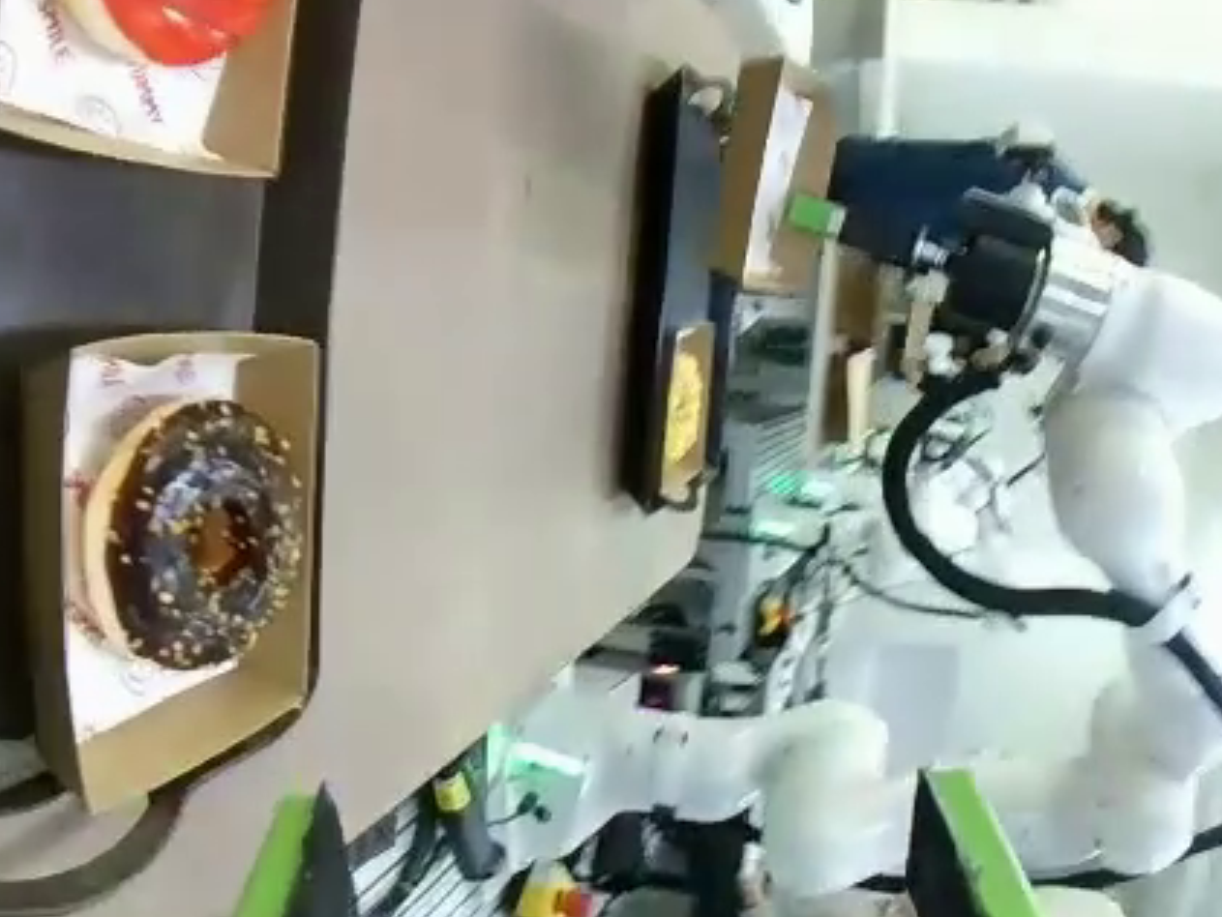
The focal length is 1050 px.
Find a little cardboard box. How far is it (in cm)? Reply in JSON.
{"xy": [753, 216], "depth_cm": 64.9}
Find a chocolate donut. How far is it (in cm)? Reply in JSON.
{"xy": [193, 526], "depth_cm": 31.8}
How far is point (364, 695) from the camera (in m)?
0.51
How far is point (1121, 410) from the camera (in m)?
0.67
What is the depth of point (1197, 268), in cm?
432.6
